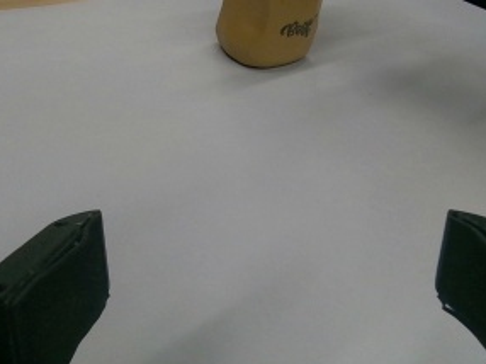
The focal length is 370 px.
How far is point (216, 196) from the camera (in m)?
0.201
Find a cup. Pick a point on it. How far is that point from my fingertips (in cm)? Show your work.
Where the fingertips would meet: at (262, 228), depth ≈ 11.4 cm
Cup: at (265, 33), depth ≈ 28.3 cm
Forward = object depth - fingertip depth = 28.3 - 11.4 = 16.9 cm
Right of the fingertips ≈ 1.7 cm
Down from the fingertips ≈ -13.9 cm
Distance = √(forward² + right² + down²) = √(16.9² + 1.7² + (-13.9)²) = 21.9 cm
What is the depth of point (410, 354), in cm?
15.3
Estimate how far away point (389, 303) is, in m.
0.169
